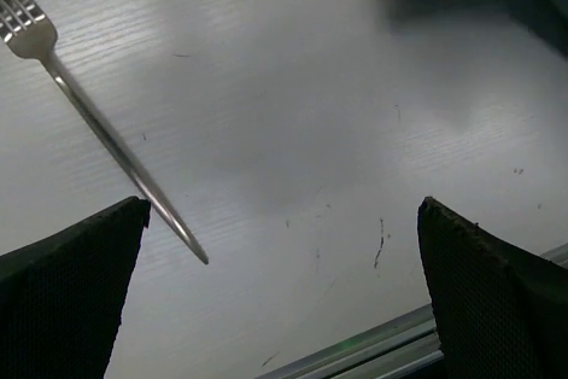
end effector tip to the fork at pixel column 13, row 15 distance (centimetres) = 21
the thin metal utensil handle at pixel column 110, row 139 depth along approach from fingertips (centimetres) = 11
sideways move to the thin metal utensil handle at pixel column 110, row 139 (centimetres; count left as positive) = 11
